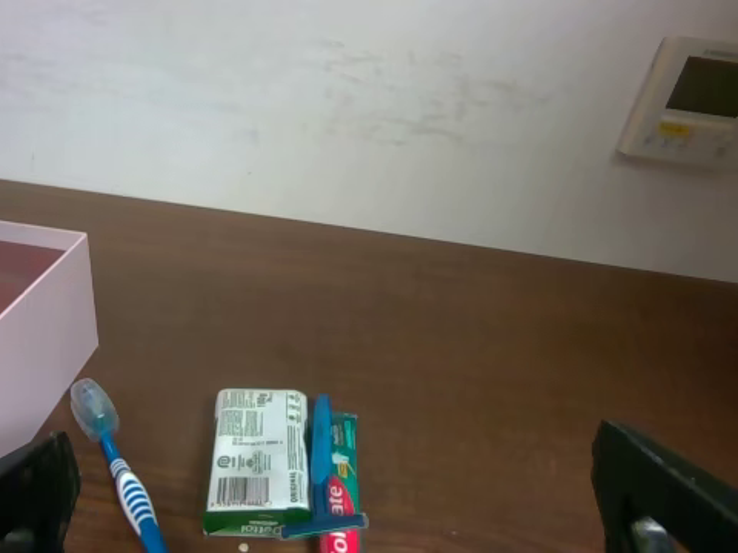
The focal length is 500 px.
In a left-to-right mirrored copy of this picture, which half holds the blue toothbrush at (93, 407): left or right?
right
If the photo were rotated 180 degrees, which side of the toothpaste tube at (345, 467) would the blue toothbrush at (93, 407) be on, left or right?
right
